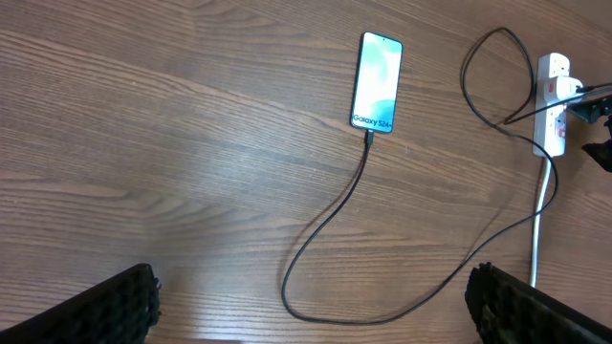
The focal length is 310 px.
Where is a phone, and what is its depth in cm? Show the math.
Position in the image: (377, 82)
Edges: (371, 130), (383, 36)
Apparent size = √((383 − 371)² + (130 − 36)²) = 95 px
True size ≈ 15.5 cm
Depth = focal length × true size ÷ apparent size = 310 × 15.5 ÷ 95 = 50.6 cm
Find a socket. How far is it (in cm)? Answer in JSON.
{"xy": [553, 63], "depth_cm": 61.1}
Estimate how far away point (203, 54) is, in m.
0.43
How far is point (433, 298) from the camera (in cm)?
54.9
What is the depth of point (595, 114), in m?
0.55
